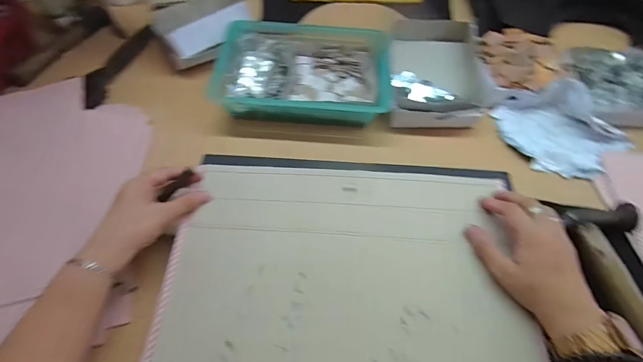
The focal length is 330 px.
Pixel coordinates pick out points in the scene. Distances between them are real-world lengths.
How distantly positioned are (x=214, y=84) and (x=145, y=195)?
0.192 m

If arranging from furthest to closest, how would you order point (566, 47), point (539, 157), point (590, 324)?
1. point (566, 47)
2. point (539, 157)
3. point (590, 324)

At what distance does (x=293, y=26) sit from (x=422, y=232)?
374 millimetres

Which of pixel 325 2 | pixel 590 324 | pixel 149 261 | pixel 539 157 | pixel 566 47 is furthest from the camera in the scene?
pixel 325 2

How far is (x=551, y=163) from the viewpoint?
1.496ft

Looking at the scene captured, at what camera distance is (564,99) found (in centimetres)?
47.1

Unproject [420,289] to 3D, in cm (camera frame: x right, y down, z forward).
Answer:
(10.6, 11.5, 34.7)

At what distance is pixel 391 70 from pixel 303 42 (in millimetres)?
149

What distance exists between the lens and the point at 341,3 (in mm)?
637

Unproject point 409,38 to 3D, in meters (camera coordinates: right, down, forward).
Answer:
(0.140, -0.226, 0.517)

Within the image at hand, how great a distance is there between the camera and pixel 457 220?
0.391 metres

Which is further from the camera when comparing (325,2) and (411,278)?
(325,2)

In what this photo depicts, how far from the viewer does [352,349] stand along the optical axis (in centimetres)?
31.8

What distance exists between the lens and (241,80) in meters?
0.494

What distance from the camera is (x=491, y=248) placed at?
35.2 centimetres

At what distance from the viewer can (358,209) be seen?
40.0 cm

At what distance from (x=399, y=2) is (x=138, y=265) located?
0.636 metres

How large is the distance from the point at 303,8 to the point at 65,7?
40.4 cm

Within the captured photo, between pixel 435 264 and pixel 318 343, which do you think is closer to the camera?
pixel 318 343

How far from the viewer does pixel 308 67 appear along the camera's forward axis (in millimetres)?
518

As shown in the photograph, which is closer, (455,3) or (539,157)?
(539,157)

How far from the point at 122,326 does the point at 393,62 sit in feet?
1.663

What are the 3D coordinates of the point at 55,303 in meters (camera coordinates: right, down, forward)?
(-0.233, 0.107, 0.284)
